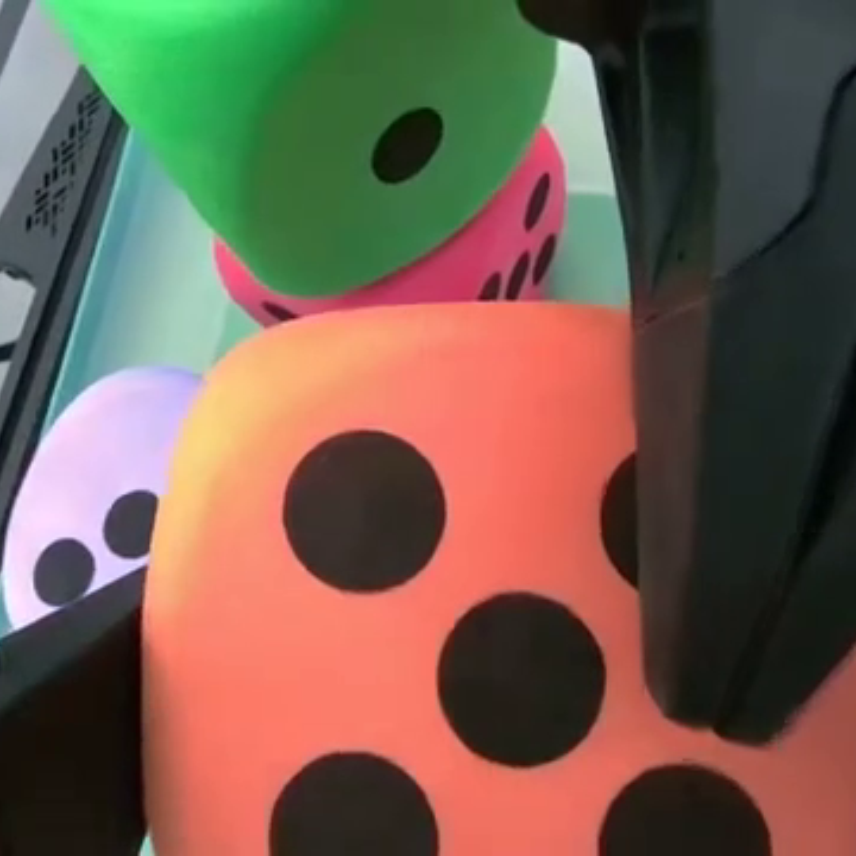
The distance from the gripper fingertips to the orange die seen at (486, 593) is what (cm)? Roughly is fine. roughly 3 cm
